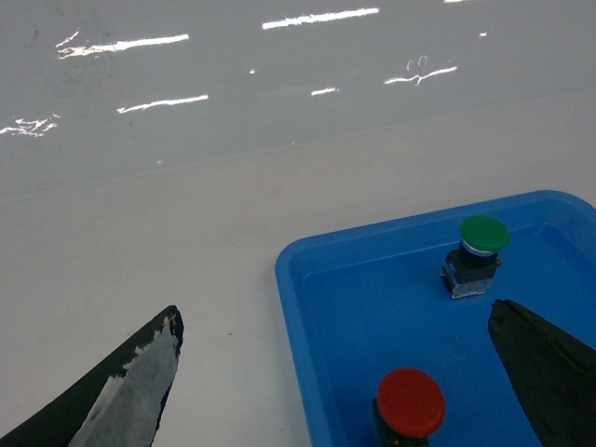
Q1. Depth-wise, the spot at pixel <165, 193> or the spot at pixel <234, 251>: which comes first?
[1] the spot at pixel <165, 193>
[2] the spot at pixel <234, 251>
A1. [2]

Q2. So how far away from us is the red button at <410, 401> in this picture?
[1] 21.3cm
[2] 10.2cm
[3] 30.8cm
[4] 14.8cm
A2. [1]

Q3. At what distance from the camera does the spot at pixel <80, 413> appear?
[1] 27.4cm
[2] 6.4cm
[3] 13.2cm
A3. [2]

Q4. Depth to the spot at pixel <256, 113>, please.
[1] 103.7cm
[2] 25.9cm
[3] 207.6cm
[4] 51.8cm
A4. [4]

